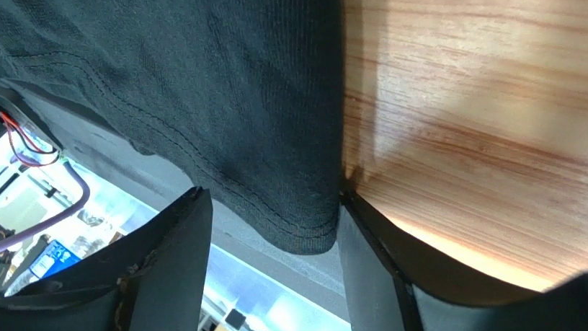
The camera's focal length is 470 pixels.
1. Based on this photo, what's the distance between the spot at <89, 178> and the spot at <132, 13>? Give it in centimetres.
About 40.0 cm.
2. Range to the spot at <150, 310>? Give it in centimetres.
About 8.2 cm.
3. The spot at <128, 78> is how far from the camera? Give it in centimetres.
About 15.2 cm.
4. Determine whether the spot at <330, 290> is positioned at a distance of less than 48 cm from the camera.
Yes.
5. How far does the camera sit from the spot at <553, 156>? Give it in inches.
About 3.4 in.
